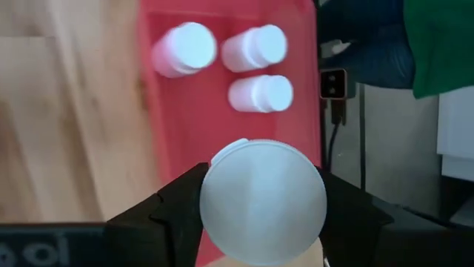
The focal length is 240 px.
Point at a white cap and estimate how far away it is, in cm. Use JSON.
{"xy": [262, 204], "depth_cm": 8.4}
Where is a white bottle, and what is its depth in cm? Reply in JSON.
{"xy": [254, 50], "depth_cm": 23.3}
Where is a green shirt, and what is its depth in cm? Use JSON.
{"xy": [438, 18], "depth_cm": 59.1}
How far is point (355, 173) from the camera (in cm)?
201.5
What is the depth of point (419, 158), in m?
2.66
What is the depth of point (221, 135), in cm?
29.5
